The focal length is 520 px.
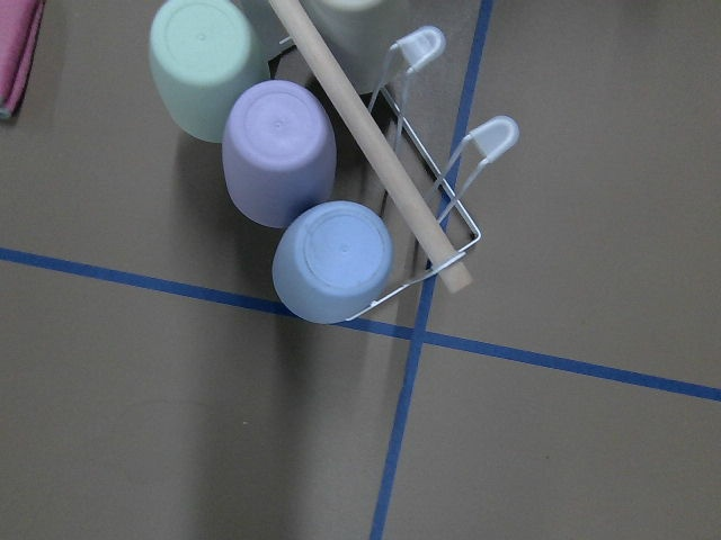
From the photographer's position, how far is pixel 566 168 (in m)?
0.438

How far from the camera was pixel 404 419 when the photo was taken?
0.426 metres

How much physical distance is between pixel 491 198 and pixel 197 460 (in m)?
0.325

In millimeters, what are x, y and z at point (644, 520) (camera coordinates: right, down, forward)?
(233, 207, 424)

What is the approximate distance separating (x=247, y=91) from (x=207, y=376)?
0.797 ft

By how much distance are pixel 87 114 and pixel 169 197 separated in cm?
10.0

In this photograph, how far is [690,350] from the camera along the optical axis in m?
0.432

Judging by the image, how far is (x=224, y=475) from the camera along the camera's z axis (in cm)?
42.2

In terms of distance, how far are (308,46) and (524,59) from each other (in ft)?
0.818

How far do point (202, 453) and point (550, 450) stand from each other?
0.285 m

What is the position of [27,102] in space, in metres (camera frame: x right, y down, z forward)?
(-0.281, -0.140, 0.437)

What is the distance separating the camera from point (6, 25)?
42.5 centimetres

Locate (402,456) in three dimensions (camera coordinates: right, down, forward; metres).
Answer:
(0.034, 0.154, 0.425)

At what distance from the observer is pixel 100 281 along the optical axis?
0.429 meters

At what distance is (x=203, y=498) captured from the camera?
0.421 meters

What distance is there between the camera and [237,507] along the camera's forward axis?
0.421 meters

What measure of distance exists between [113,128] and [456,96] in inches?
11.45

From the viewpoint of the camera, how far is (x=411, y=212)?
0.865 ft
